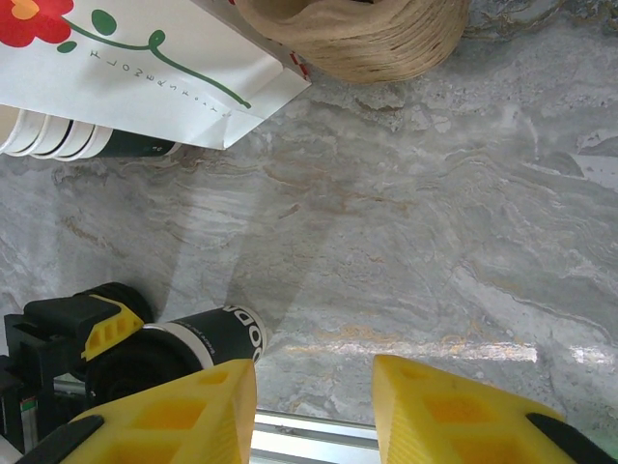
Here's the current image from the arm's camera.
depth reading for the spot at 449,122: 0.286 metres
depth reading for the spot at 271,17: 0.186 metres
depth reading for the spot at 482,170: 0.279 metres
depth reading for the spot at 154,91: 0.249 metres
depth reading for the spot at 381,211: 0.314 metres
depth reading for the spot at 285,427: 0.374 metres
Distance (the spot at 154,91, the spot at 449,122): 0.213 metres
